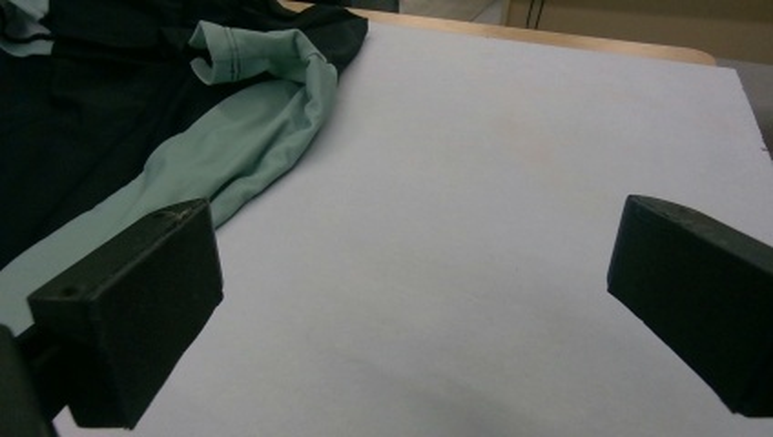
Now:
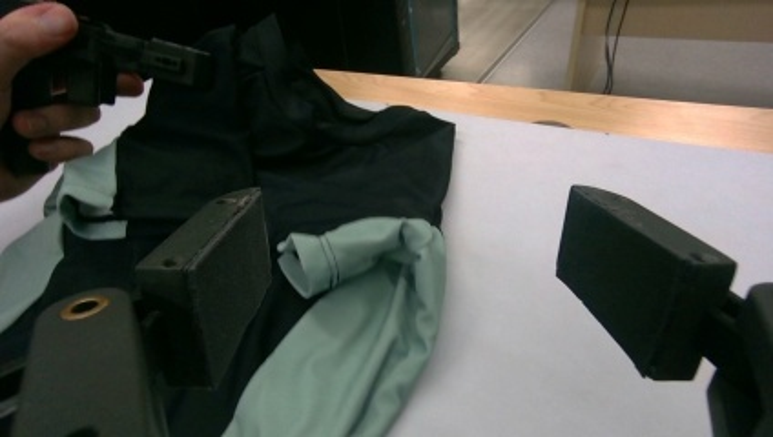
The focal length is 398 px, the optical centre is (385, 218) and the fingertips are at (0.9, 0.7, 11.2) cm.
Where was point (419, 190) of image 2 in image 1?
[324, 51]
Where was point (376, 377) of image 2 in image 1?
[269, 143]
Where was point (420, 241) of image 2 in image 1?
[310, 50]
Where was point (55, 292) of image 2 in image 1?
out of view
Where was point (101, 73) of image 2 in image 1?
out of view
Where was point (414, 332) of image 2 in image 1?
[303, 117]
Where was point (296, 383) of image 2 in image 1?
[200, 141]
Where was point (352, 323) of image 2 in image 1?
[254, 114]
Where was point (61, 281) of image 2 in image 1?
out of view
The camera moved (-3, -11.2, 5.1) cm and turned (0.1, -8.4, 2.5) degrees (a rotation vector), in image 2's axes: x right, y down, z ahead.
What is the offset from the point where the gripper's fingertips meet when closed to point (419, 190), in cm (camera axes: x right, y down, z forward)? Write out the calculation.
Match in image 1: (324, 51)
Lens distortion: small
With the camera's turn undone = (324, 51) rotated by (-0.1, 8.4, -2.5) degrees = (376, 55)
Parallax in y = 55 − 190 = -135 px
Pixels from centre = 55 − 218 = -163 px
Depth = (focal length × move down − pixels from centre × move ahead) / parallax = (398 × (-11.2) − (-163) × 5.1) / (-135) = (-4457.6 − (-831.3)) / (-135) = -3626.3 / (-135) = 26.9 cm
Right of the camera = (x − centre x) × depth / focal length = (419 − 385) × 26.9 / 398 = 2.3 cm
Down from the camera = (y − centre y) × depth / focal length = (190 − 218) × 26.9 / 398 = -1.9 cm
Offset = (right, down, depth) − fingertips = (2.3, -1.9, 26.9) − (0.9, 0.7, 11.2) = (1.4, -2.6, 15.7) cm
Is that point where the fingertips would close? no
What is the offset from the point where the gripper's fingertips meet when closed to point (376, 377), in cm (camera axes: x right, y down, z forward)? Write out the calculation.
Match in image 1: (269, 143)
Lens distortion: small
With the camera's turn undone = (269, 143) rotated by (-0.1, 8.4, -2.5) degrees = (327, 150)
Parallax in y = 150 − 377 = -227 px
Pixels from centre = 150 − 218 = -68 px
Depth = (focal length × move down − pixels from centre × move ahead) / parallax = (398 × (-11.2) − (-68) × 5.1) / (-227) = (-4457.6 − (-346.8)) / (-227) = -4110.8 / (-227) = 18.1 cm
Right of the camera = (x − centre x) × depth / focal length = (376 − 385) × 18.1 / 398 = -0.4 cm
Down from the camera = (y − centre y) × depth / focal length = (377 − 218) × 18.1 / 398 = 7.2 cm
Offset = (right, down, depth) − fingertips = (-0.4, 7.2, 18.1) − (0.9, 0.7, 11.2) = (-1.3, 6.5, 6.9) cm
Is that point where the fingertips would close? no
